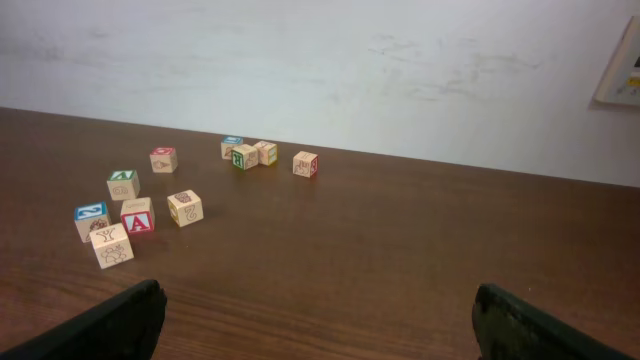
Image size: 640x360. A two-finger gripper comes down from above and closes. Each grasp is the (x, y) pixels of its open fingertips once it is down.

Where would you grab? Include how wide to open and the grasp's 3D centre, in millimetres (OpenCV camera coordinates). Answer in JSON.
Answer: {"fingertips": [[164, 220], [207, 207]], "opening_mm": 54, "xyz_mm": [-163, 44, 404]}

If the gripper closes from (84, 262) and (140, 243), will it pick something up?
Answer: Yes

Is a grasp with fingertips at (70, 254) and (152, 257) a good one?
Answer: Yes

